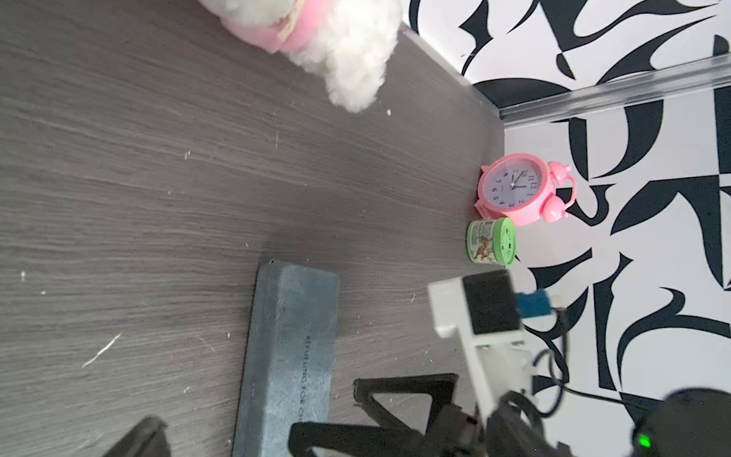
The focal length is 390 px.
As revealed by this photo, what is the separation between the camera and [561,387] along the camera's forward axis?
727 millimetres

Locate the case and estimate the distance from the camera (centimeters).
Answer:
[285,385], 27.3 centimeters

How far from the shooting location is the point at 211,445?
0.26 m

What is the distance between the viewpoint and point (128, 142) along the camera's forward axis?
8.58 inches

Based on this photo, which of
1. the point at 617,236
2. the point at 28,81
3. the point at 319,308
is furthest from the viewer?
the point at 617,236

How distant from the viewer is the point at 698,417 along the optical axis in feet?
0.50

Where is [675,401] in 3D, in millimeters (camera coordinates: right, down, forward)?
(114, 60, 159)

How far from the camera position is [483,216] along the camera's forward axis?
0.66m

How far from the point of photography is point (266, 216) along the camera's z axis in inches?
11.97

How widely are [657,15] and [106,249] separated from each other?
2.356 feet

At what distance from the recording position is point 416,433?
0.19m

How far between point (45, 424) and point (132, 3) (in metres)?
0.23

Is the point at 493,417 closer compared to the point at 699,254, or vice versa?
the point at 493,417

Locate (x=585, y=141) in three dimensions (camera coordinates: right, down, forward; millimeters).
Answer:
(403, -152, 769)

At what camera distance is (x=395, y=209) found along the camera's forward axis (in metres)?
0.46

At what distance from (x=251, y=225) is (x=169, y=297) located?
0.263 ft

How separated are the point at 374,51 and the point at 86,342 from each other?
25.9cm

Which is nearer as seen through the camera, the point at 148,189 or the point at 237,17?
the point at 237,17
